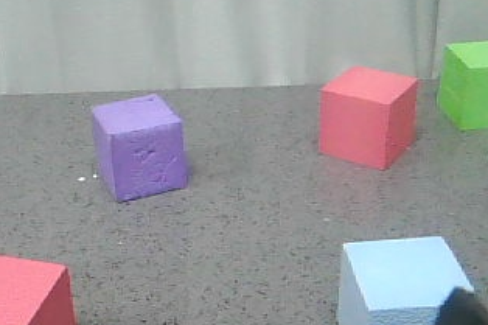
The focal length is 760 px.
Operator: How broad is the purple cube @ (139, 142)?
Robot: 6.7 centimeters.
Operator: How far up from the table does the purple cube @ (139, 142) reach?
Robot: 6.0 centimeters.
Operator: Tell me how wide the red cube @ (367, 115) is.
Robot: 8.2 centimeters.
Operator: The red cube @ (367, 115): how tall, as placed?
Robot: 6.0 centimeters.
